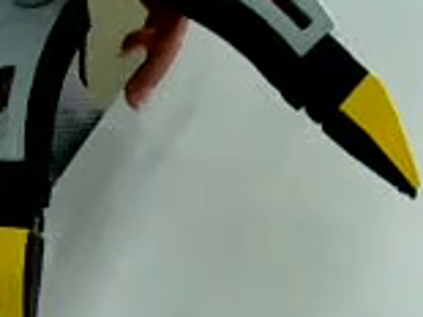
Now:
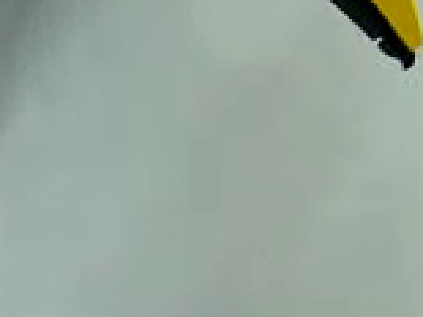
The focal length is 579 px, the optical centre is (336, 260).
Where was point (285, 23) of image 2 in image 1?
[298, 165]
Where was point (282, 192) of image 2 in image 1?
[325, 264]
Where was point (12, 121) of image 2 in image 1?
[119, 244]
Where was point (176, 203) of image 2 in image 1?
[260, 280]
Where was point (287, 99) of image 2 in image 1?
[313, 211]
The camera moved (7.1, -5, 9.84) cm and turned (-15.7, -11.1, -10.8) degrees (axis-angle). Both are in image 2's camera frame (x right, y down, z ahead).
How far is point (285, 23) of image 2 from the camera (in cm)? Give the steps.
Match in image 1: (298, 165)
Lens distortion: too large to triangulate
Depth ≈ 18.0 cm
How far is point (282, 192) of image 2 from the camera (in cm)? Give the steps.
Match in image 1: (325, 264)
Lens distortion: small
With the camera's turn undone = (325, 264) rotated by (15.7, 11.1, 10.8) degrees = (455, 110)
Disparity in x = 455 - 282 = 173 px
Pixels from centre = 455 - 336 = 119 px
Depth = (focal length × move right - pixels from centre × move ahead) / disparity = (579 × 7.1 - 119 × 9.84) / 173 = (4110.9 - 1170.96) / 173 = 2939.94 / 173 = 17.0 cm
